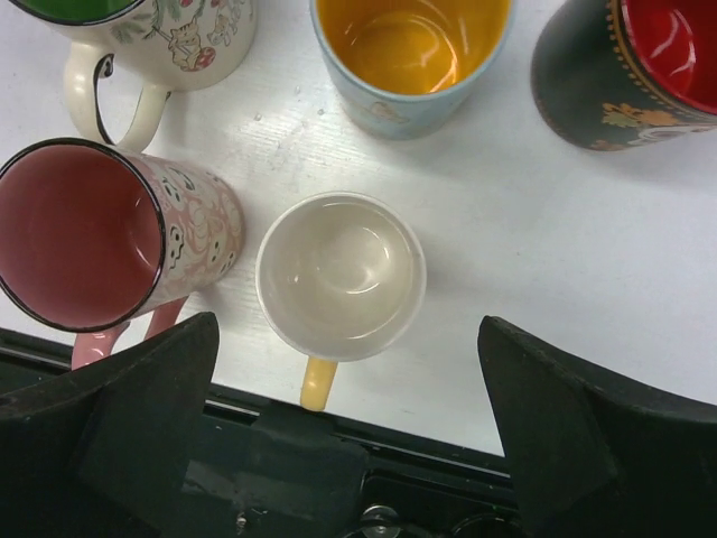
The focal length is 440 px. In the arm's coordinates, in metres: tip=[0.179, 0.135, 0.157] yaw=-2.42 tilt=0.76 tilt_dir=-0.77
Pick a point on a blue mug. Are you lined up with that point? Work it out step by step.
Blue mug: pixel (407, 61)
Going straight down, the gripper lands at: (366, 268)
Error right in the picture ≈ 0.025 m
Error up in the picture ≈ 0.134 m
Picture right, in the arm's axes = (cos(yaw), sin(yaw)) = (cos(-2.42), sin(-2.42)) = (-0.751, -0.661)
Picture up, in the arm's axes = (-sin(yaw), cos(yaw)) = (0.661, -0.751)
Move = error right * picture right + error up * picture up = 0.025 * (-0.751, -0.661) + 0.134 * (0.661, -0.751) = (0.070, -0.117) m
New position = tip + move = (0.179, 0.135) + (0.070, -0.117) = (0.249, 0.018) m
Distance to move = sqrt(0.070^2 + (-0.117)^2) = 0.136 m
Lined up (within 0.02 m)? 0.136 >= 0.02, so no
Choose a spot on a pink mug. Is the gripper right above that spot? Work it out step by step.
Pink mug: pixel (113, 232)
Going straight down, the gripper lands at: (366, 268)
Error right in the picture ≈ -0.155 m
Error up in the picture ≈ 0.024 m
Picture right, in the arm's axes = (cos(yaw), sin(yaw)) = (cos(-2.42), sin(-2.42)) = (-0.751, -0.661)
Picture up, in the arm's axes = (-sin(yaw), cos(yaw)) = (0.661, -0.751)
Move = error right * picture right + error up * picture up = -0.155 * (-0.751, -0.661) + 0.024 * (0.661, -0.751) = (0.132, 0.084) m
New position = tip + move = (0.179, 0.135) + (0.132, 0.084) = (0.311, 0.219) m
Distance to move = sqrt(0.132^2 + 0.084^2) = 0.156 m
Lined up (within 0.02 m)? 0.156 >= 0.02, so no
